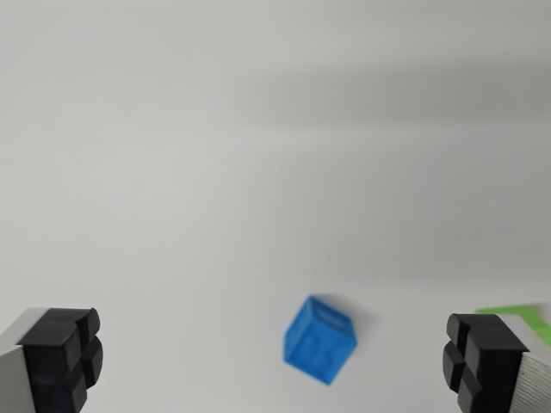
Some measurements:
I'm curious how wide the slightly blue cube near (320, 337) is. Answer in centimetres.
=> Somewhere near 6.7 centimetres.
